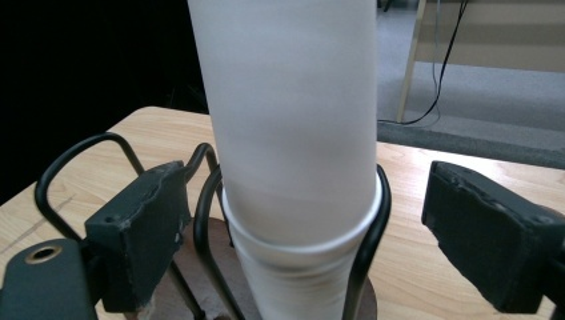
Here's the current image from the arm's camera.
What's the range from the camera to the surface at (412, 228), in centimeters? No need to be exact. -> Looks like 26 centimeters.
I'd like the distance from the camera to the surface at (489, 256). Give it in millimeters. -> It's 68 millimeters away.
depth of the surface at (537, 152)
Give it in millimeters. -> Estimated at 1298 millimeters.
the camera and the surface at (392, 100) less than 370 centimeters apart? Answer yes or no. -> Yes
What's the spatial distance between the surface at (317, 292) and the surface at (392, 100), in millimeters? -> Around 1756 millimeters.
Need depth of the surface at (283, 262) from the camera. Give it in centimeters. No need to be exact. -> About 12 centimeters from the camera.
